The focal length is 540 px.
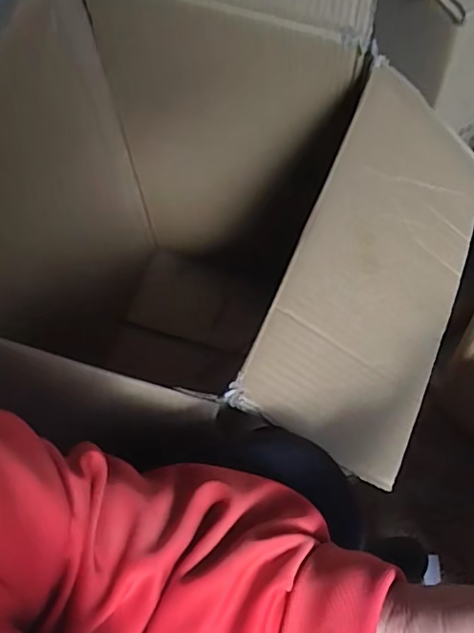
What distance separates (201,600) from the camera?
9.44 inches

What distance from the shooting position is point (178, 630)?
0.238 metres

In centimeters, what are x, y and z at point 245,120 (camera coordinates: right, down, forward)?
(1.7, -21.3, 71.0)

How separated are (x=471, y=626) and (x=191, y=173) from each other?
2.302 ft

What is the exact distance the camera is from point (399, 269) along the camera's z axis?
0.502 m

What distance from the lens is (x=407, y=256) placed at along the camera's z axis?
51.1 cm

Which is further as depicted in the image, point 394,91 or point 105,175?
point 105,175

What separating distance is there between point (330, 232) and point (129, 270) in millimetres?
617

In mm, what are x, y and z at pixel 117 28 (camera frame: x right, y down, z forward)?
(-136, -330, 791)

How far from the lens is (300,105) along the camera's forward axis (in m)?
0.688

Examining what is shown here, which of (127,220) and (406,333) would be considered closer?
(406,333)

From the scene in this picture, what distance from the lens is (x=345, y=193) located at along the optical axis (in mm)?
506

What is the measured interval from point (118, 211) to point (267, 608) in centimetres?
76.1

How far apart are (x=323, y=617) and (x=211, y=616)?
0.055m

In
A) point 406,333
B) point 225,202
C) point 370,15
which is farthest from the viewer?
point 225,202

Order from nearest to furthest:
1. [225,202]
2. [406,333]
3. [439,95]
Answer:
[406,333]
[439,95]
[225,202]

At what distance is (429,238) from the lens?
52.8 centimetres

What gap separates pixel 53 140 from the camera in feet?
2.734

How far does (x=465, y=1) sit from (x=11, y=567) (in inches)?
25.70

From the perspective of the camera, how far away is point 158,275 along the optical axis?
101.7 cm

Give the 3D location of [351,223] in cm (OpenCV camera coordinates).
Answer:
(10.3, -7.3, 49.6)

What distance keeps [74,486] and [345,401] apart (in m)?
0.233
